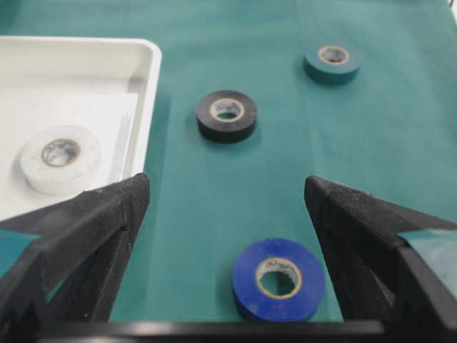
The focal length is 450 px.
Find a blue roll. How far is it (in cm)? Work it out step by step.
Position in the image: (281, 255)
Edge pixels: (232, 280), (323, 280)
Size in the image = 323 - 232 = 91 px
True size ≈ 7.4 cm
Distance from the camera = focal length * true size / size in the image = 450 * 7.4 / 91 = 36.6 cm
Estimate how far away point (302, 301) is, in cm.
35.6
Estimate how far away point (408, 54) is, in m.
0.605
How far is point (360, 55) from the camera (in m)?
0.573
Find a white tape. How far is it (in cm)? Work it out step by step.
Position in the image: (61, 158)
Edge pixels: (20, 160), (99, 160)
Size in the image = 99 - 20 = 79 px
True size ≈ 7.5 cm
Distance from the camera = focal length * true size / size in the image = 450 * 7.5 / 79 = 42.7 cm
